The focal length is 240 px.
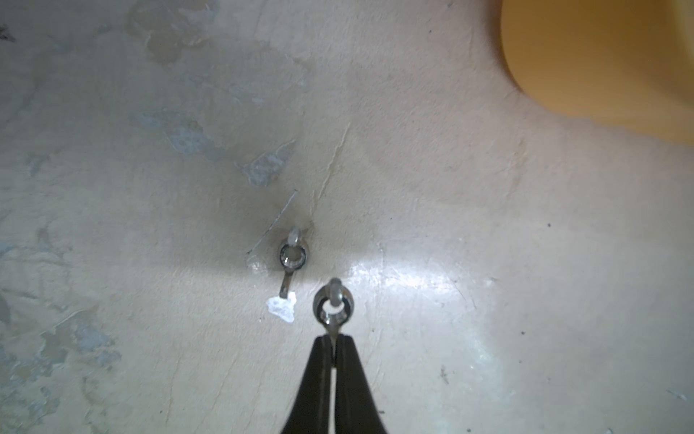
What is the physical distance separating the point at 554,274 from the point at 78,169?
9.50 inches

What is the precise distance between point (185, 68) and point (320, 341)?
4.70 inches

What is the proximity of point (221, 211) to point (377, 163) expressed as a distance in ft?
0.257

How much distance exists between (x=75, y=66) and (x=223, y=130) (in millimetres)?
66

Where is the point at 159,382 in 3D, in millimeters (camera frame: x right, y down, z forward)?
(-100, 90, 137)

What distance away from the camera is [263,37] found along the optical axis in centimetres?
10.3

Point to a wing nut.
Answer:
(334, 306)

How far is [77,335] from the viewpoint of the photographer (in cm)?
12.8

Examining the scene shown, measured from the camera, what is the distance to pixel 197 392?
0.455ft

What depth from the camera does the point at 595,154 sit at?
0.116 m

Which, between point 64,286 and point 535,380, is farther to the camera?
point 535,380

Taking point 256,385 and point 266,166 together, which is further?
point 256,385

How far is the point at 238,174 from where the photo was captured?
0.115 m

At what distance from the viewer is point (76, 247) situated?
0.396 feet

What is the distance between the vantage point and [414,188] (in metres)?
0.118

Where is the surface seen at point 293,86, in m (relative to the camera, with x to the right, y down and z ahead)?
(-0.019, -0.051, 0.108)

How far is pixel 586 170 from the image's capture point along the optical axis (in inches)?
4.63
